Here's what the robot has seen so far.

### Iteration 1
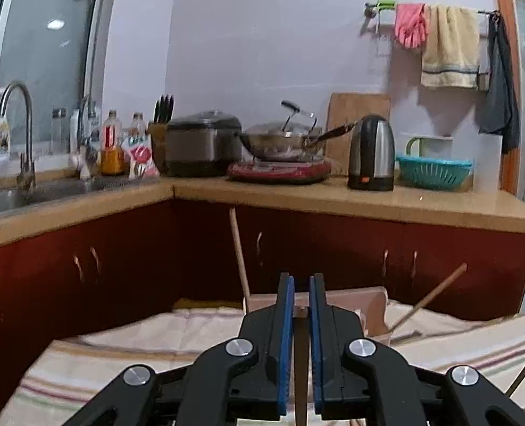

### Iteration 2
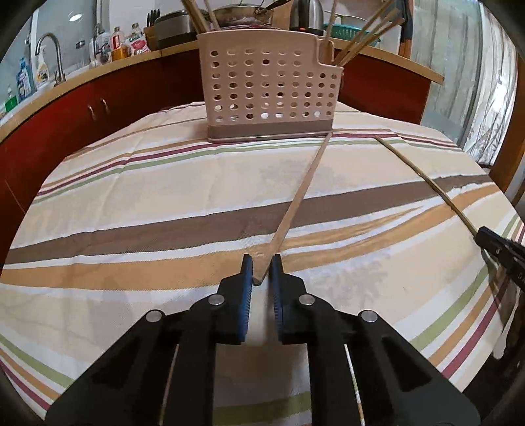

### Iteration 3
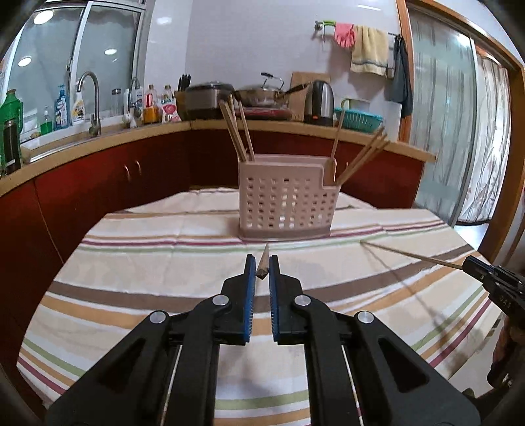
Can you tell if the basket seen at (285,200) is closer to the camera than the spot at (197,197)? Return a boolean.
true
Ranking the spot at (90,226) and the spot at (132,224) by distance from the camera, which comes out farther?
the spot at (90,226)
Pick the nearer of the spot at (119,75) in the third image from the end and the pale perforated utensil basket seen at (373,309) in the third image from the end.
the pale perforated utensil basket seen at (373,309) in the third image from the end
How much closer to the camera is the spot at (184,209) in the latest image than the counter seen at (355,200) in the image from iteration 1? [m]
0.33m
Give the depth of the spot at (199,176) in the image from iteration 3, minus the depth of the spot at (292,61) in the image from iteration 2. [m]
0.85m
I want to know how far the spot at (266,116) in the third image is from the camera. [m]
approximately 0.89m
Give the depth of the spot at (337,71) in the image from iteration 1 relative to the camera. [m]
approximately 1.29m
